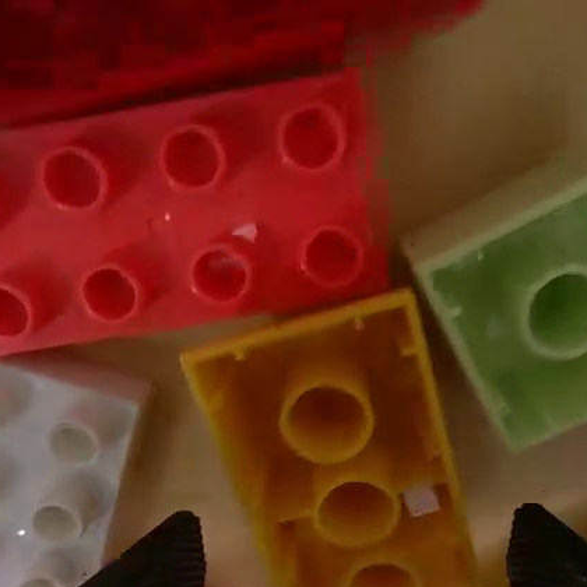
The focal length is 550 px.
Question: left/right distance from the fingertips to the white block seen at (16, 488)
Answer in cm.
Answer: left 6.0 cm

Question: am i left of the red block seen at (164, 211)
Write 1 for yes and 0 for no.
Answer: 0

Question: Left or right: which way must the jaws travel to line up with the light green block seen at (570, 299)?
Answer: right

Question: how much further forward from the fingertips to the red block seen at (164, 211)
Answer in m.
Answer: 0.008 m

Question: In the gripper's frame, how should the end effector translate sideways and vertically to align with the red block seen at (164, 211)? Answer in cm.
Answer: left 2.8 cm / up 5.5 cm

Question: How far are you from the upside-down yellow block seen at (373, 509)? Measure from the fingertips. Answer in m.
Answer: 0.010 m

